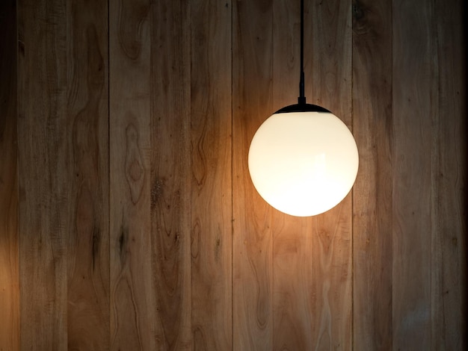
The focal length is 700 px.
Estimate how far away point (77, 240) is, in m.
1.74
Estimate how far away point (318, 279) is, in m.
1.80
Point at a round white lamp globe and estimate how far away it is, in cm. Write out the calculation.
Position in the image: (303, 160)
Edge pixels: (302, 105), (303, 216)
Apparent size = sqrt((303 - 302)**2 + (216 - 105)**2) = 111 px
Real size ~ 25.0 cm
Distance from the camera = focal length * real size / apparent size = 700 * 25.0 / 111 = 157.7 cm
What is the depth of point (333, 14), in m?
1.79
